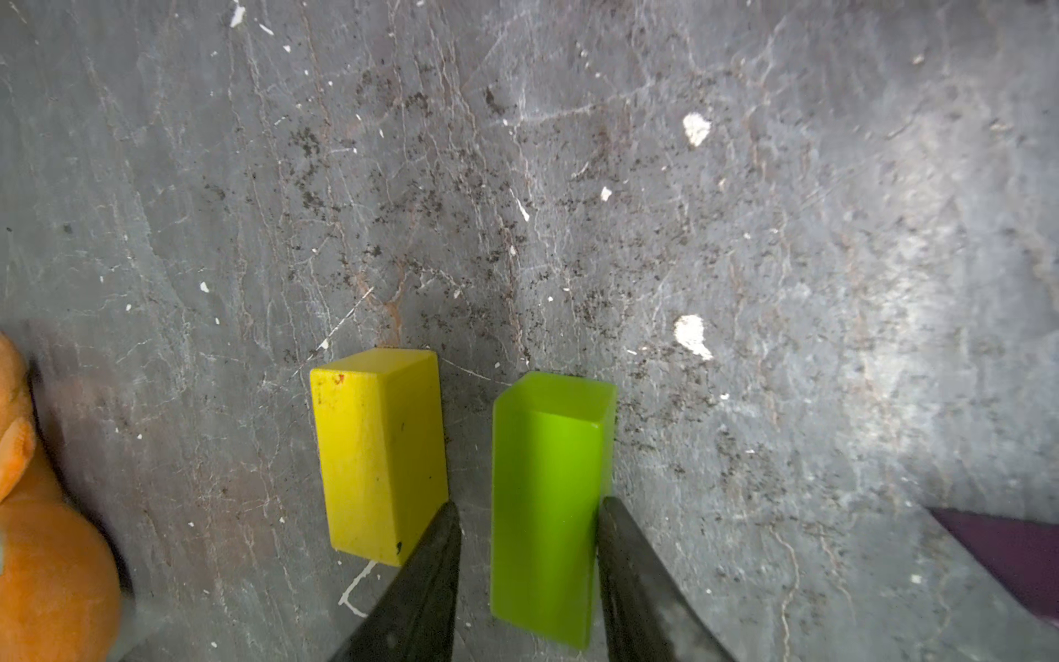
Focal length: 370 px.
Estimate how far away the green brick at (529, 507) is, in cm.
9.2
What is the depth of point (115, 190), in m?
0.189
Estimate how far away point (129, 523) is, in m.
0.233
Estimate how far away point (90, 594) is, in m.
0.216
